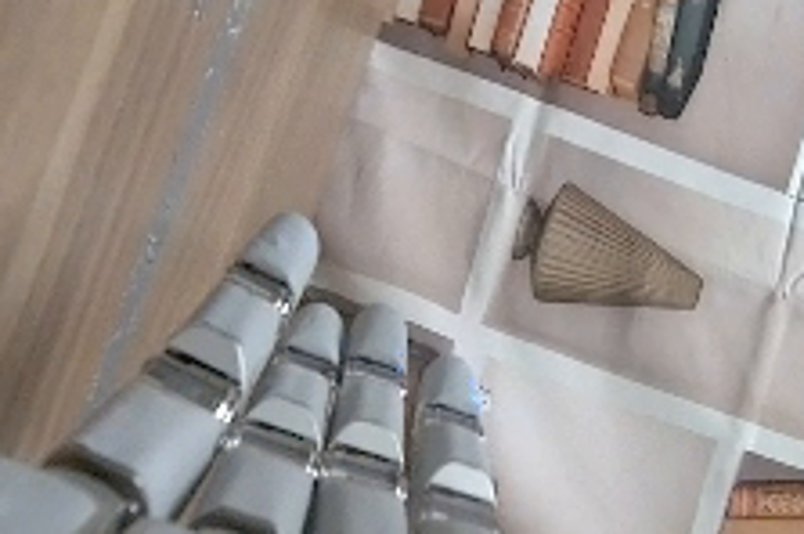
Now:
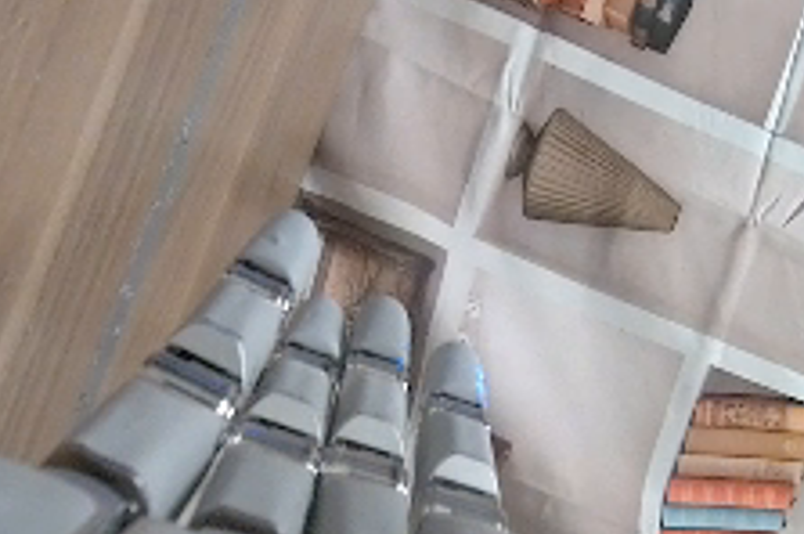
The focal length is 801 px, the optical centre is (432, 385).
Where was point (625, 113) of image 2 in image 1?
[638, 185]
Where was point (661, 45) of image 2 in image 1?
[673, 111]
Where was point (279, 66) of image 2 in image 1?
[261, 160]
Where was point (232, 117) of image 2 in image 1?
[208, 222]
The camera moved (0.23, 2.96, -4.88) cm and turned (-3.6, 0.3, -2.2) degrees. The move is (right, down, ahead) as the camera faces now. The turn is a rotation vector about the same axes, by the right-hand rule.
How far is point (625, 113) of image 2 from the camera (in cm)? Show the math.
Same point in image 1: (638, 185)
Lens distortion: small, but non-square pixels can throw off triangulation
Estimated depth ~ 60.4 cm
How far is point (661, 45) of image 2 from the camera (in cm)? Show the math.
Same point in image 1: (673, 111)
Lens distortion: small, but non-square pixels can throw off triangulation
Estimated depth ~ 60.1 cm
